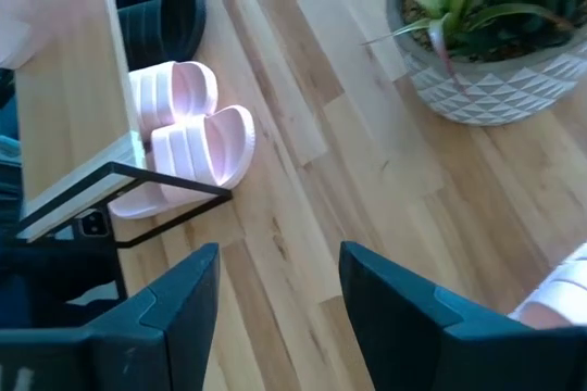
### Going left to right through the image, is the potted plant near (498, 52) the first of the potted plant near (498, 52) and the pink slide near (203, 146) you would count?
no

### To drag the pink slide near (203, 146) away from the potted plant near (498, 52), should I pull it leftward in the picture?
yes

